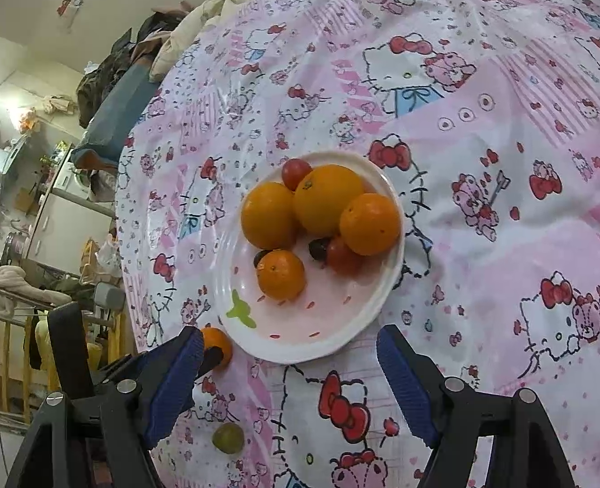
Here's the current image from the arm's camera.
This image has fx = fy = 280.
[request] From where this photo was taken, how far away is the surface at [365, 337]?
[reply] Roughly 19.2 centimeters.
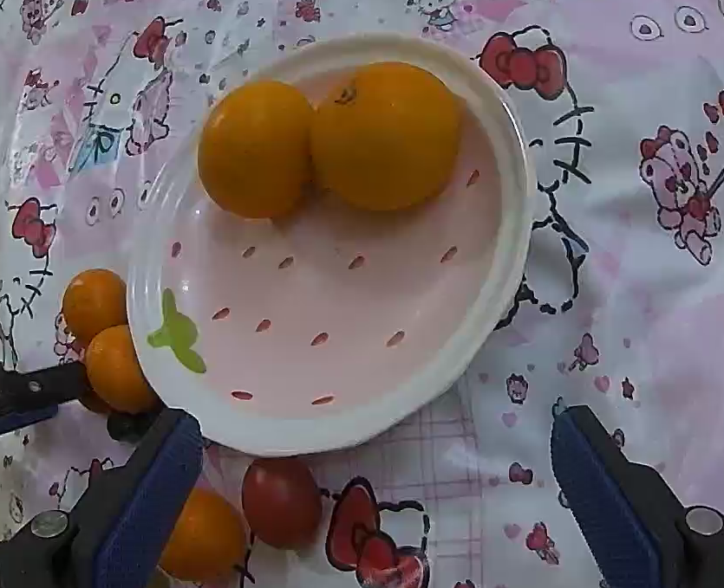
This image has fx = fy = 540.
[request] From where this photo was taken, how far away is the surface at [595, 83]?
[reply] Roughly 18.9 centimeters.
